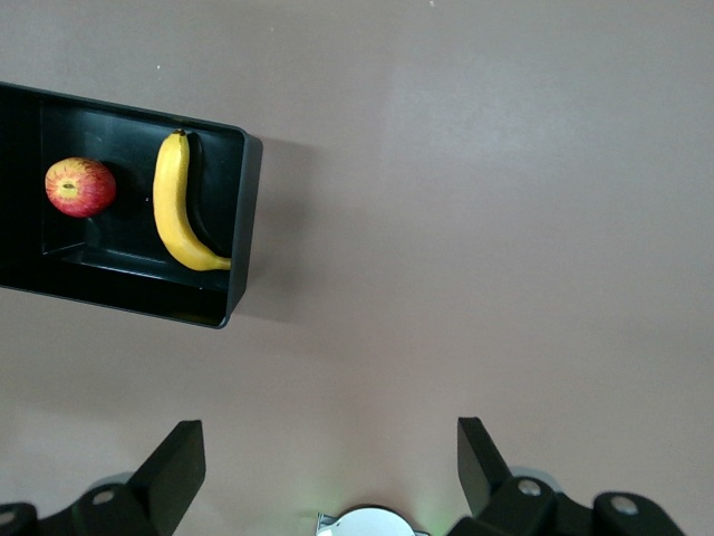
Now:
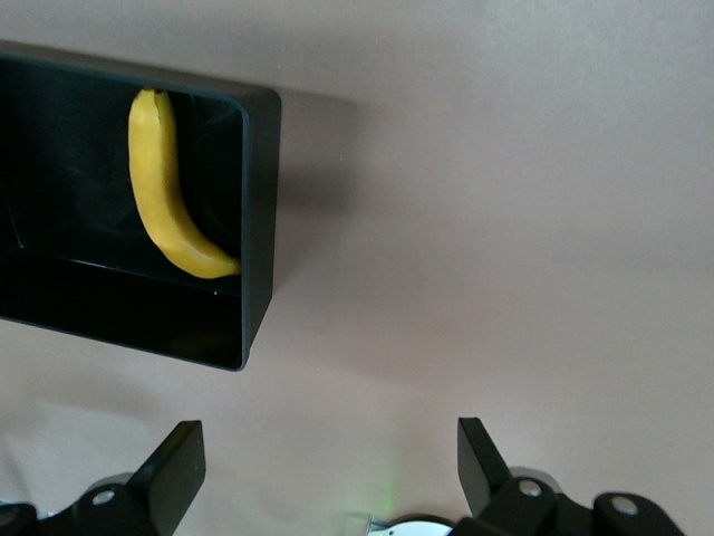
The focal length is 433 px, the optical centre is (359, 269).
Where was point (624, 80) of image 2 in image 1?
[471, 137]
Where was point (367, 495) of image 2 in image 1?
[316, 486]
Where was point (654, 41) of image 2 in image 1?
[483, 116]
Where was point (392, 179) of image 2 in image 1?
[335, 198]
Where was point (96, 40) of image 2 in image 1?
[140, 104]
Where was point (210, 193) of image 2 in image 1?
[206, 209]
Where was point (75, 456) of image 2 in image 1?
[36, 472]
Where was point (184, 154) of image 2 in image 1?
[190, 181]
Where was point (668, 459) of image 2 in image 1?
[549, 418]
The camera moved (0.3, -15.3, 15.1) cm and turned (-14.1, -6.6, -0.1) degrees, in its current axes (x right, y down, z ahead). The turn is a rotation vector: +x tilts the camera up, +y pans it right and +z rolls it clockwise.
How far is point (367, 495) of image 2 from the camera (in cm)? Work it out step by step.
Same point in image 1: (316, 486)
Lens distortion: small
With the camera's turn undone = (316, 486) rotated by (14.1, 6.6, 0.1) degrees = (368, 364)
Disparity in y = 364 - 495 = -131 px
Pixels from centre = 364 - 269 = 95 px
Depth = (focal length × move down - pixels from centre × move ahead) / disparity = (433 × (-15.3) - 95 × 15.1) / (-131) = (-6624.9 - 1434.5) / (-131) = -8059.4 / (-131) = 61.5 cm
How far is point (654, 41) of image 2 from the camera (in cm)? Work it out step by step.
Same point in image 1: (483, 116)
Lens distortion: small
With the camera's turn undone = (483, 116) rotated by (14.1, 6.6, 0.1) degrees = (561, -29)
Disparity in x = 561 - 654 = -93 px
Pixels from centre = 561 - 359 = 202 px
Depth = (focal length × move right - pixels from centre × move ahead) / disparity = (433 × 0.3 - 202 × 15.1) / (-93) = (129.9 - 3050.2) / (-93) = -2920.3 / (-93) = 31.4 cm
